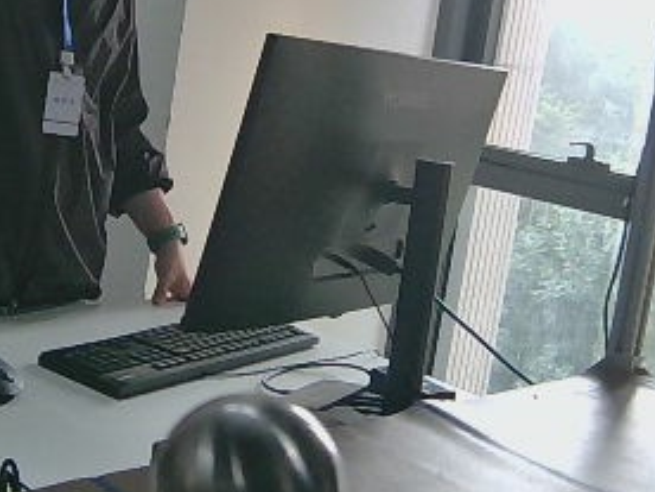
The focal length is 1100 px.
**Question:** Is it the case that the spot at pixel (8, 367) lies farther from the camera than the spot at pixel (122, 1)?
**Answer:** Nope

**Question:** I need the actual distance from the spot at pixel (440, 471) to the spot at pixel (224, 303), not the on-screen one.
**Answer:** Approximately 0.9 feet

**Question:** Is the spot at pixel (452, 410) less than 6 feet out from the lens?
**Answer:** Yep

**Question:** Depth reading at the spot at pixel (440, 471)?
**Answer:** Approximately 3.3 feet

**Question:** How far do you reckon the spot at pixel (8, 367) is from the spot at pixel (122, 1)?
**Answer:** Approximately 2.1 feet

